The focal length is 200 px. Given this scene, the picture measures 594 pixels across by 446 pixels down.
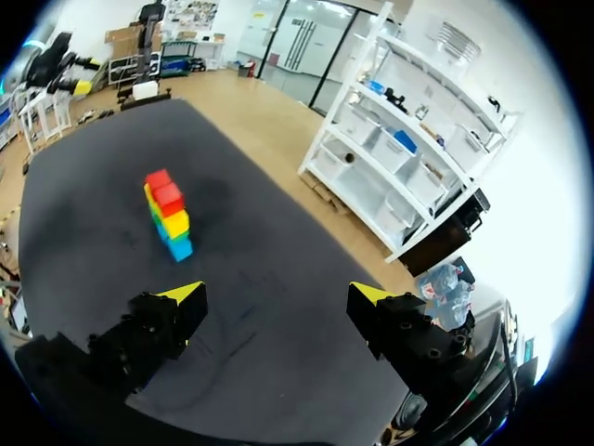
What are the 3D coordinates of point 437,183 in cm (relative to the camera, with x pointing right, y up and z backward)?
(102.6, 21.9, -100.3)

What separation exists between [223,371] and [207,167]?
415 millimetres

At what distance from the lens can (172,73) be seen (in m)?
2.312

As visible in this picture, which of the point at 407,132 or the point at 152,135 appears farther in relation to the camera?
the point at 407,132

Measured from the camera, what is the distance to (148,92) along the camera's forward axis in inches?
58.33

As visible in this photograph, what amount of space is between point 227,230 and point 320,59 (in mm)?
3523

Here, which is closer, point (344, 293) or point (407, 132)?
point (344, 293)

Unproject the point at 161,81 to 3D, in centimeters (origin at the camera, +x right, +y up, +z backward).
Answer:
(-204.8, 226.8, -222.9)

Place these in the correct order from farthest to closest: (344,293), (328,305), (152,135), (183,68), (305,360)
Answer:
(183,68)
(152,135)
(344,293)
(328,305)
(305,360)

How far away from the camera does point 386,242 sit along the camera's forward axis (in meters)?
1.439

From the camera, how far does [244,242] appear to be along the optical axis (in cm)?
35.2

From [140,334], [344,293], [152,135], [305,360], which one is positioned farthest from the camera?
[152,135]

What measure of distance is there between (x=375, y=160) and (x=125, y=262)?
1434 mm

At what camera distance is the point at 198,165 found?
42.5 centimetres

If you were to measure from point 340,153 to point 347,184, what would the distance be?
29.2 centimetres

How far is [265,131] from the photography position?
2083 mm

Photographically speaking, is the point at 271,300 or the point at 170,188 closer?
the point at 170,188

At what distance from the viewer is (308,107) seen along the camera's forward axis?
3135 millimetres

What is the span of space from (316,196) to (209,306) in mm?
1504

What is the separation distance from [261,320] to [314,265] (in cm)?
15.1

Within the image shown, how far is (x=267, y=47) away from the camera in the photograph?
2.847 m

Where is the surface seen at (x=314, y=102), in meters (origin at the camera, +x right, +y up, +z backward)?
(0.536, 2.017, -3.048)

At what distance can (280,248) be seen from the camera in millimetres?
371
